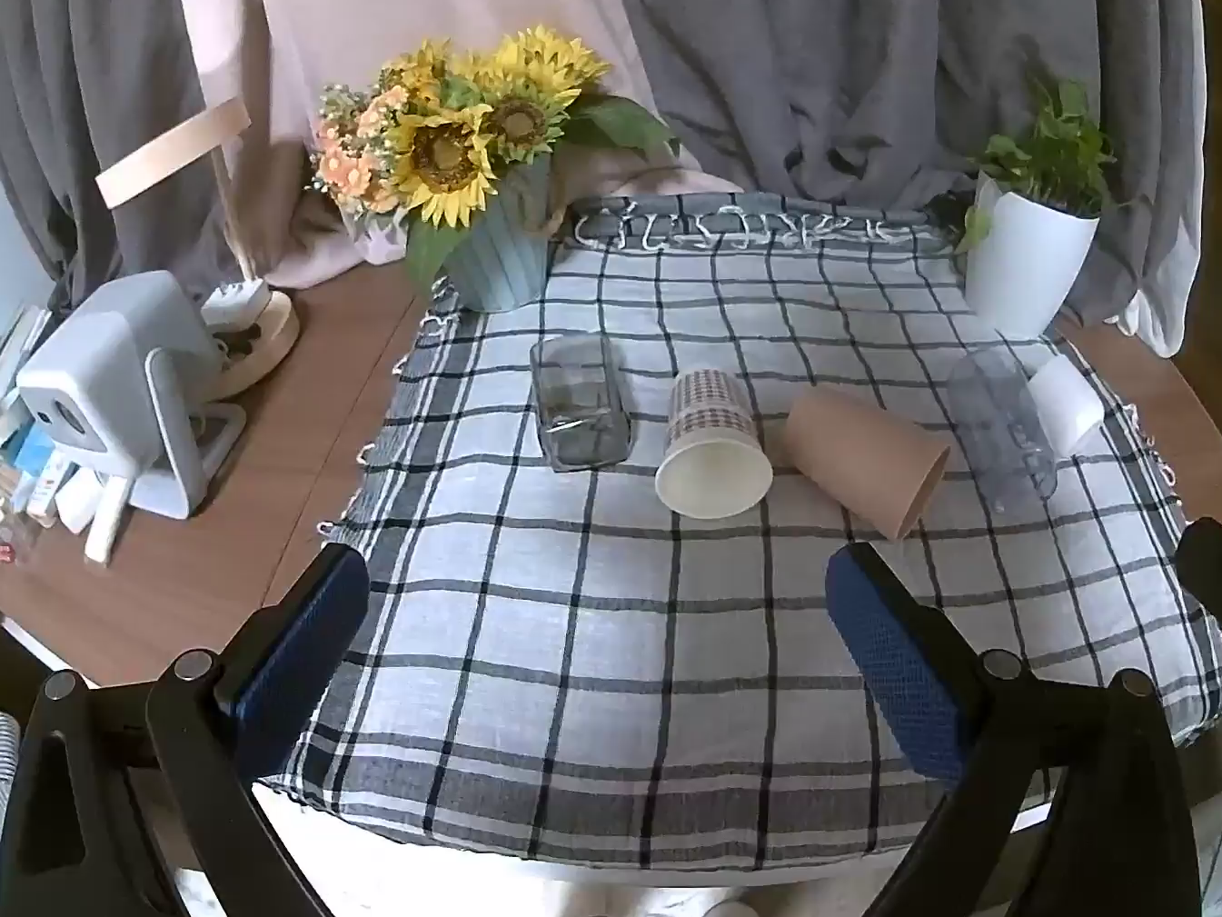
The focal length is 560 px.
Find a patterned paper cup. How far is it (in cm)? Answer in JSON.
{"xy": [710, 445], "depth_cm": 33.4}
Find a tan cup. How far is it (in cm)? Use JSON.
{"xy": [867, 459], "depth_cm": 31.6}
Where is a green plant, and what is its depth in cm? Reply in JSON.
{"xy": [1035, 236], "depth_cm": 38.6}
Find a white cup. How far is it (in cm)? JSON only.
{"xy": [1064, 402], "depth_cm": 33.0}
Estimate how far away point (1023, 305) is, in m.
0.443
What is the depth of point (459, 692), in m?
0.289
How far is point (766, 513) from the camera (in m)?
0.364
